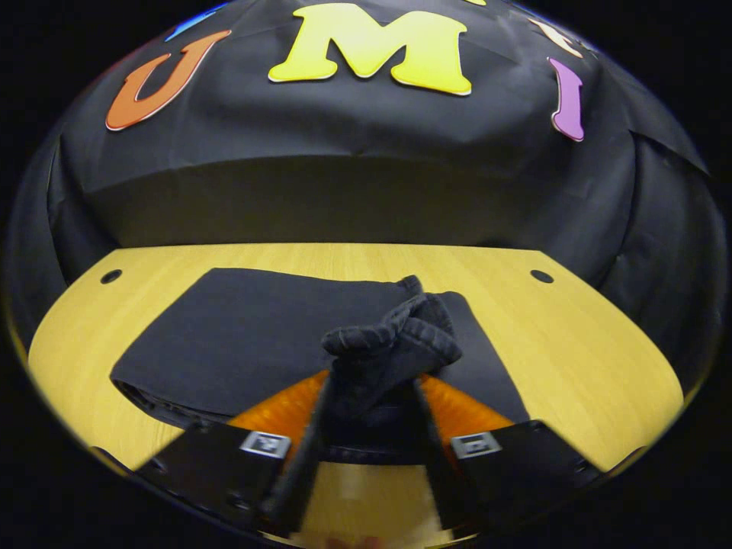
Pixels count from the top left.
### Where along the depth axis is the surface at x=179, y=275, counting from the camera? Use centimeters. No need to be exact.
30 centimeters

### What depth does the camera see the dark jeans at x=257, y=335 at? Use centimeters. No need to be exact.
20 centimeters

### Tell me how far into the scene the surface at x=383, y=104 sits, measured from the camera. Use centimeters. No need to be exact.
29 centimeters

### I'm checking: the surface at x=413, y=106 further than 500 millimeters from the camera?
no

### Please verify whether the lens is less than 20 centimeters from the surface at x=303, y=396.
yes

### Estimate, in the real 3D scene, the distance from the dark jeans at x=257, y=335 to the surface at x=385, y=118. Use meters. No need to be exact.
0.37 meters

